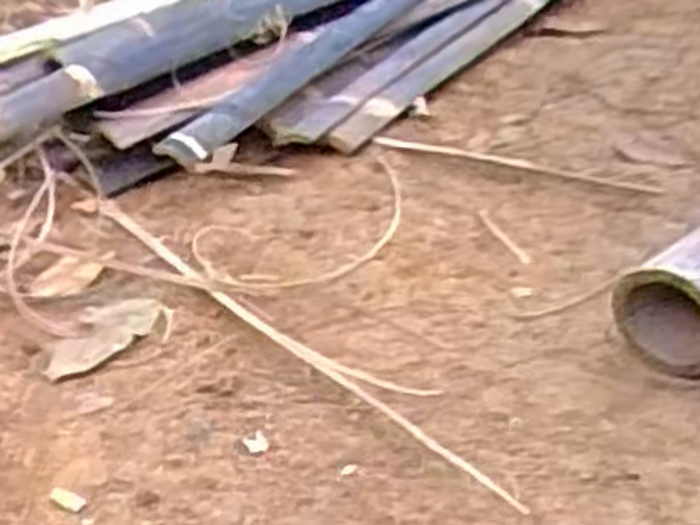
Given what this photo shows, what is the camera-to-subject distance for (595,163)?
43.56 inches

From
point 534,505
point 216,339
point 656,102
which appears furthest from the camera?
point 656,102

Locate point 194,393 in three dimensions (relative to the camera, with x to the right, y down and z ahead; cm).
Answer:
(-12.4, 10.5, 85.4)

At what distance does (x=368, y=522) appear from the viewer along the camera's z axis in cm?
72.9

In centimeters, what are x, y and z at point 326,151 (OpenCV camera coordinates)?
(-2.6, -12.1, 118.4)

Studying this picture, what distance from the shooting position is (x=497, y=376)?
0.850 m

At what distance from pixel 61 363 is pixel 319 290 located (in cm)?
23.0

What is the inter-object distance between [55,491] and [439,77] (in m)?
0.713

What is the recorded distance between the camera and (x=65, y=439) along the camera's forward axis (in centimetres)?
81.7

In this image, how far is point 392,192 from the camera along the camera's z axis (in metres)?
1.091

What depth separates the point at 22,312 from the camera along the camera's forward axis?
93.9 cm

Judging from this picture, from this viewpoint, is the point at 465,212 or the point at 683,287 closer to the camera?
the point at 683,287

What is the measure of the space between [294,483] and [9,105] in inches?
23.31

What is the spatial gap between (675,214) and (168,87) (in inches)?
21.39

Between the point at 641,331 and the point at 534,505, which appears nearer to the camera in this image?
the point at 534,505

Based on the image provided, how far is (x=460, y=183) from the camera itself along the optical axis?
110.4 centimetres

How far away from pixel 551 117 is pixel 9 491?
70.4cm

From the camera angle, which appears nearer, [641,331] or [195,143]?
[641,331]

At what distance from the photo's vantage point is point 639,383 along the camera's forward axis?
0.837m

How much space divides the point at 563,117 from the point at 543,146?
65 mm

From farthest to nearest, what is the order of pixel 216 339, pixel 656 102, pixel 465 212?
pixel 656 102 > pixel 465 212 > pixel 216 339

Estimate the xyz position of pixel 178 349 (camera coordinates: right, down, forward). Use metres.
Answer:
(-0.144, 0.074, 0.908)

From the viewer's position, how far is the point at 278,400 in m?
0.848
